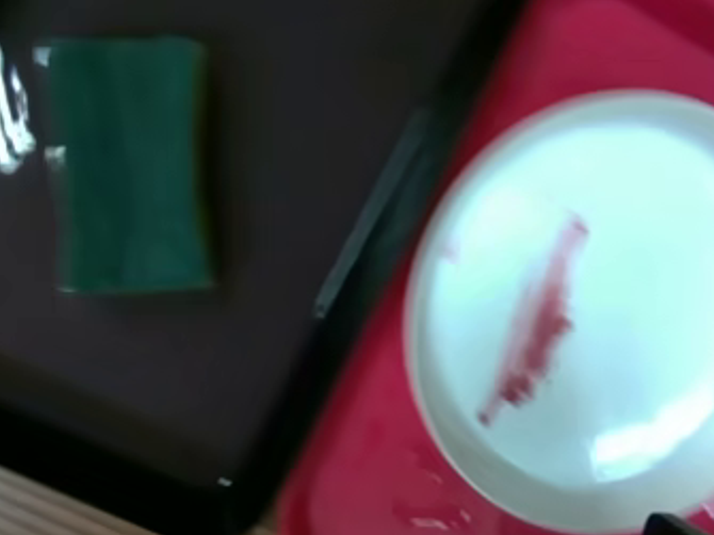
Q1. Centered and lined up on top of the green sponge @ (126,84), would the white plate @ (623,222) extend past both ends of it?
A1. yes

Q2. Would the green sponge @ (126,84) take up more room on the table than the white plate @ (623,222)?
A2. no

